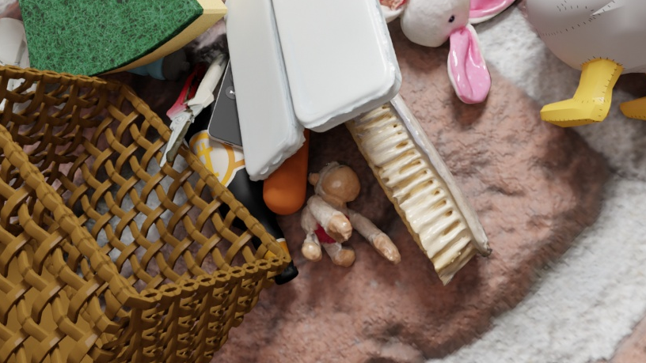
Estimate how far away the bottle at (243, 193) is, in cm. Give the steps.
Edge pixels: (196, 116), (295, 277)
Actual size ≈ 17.9 cm
Size in the image = √((295 − 196)² + (277 − 116)²) = 189 px
Focal length ≈ 730 px
Depth = focal length × actual size / size in the image = 730 × 17.9 / 189 = 69.1 cm
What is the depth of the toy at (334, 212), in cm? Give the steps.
Edge pixels: (345, 165), (345, 267)
Actual size ≈ 9.3 cm
Size in the image = 267 − 165 = 102 px
Depth = focal length × actual size / size in the image = 730 × 9.3 / 102 = 66.6 cm
